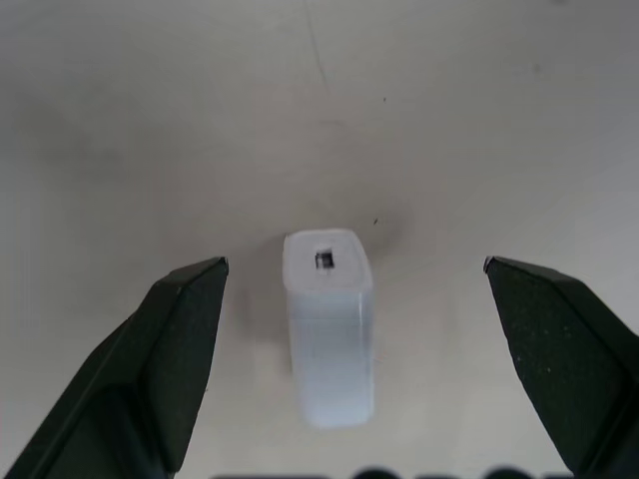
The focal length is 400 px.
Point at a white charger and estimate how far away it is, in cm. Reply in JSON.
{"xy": [326, 269], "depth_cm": 9.6}
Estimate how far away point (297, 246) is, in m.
0.11
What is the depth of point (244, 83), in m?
0.11
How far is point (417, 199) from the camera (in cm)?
13.2
